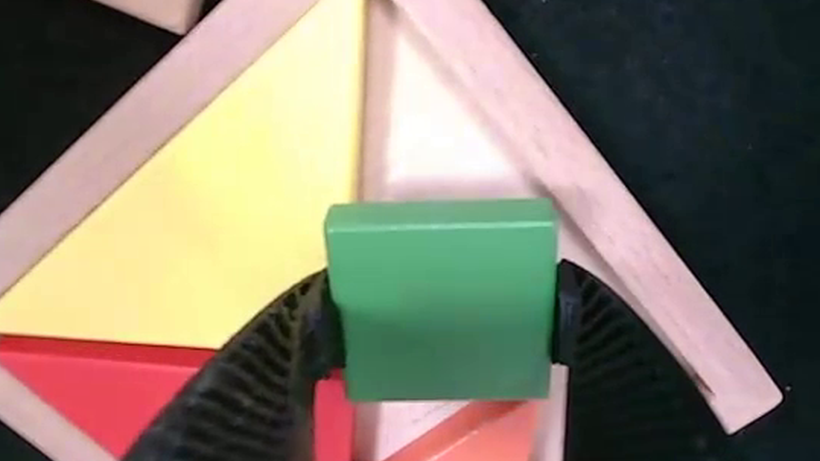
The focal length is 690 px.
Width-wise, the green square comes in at four centimetres.
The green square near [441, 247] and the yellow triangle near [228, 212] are four centimetres apart.
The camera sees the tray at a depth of twelve centimetres.
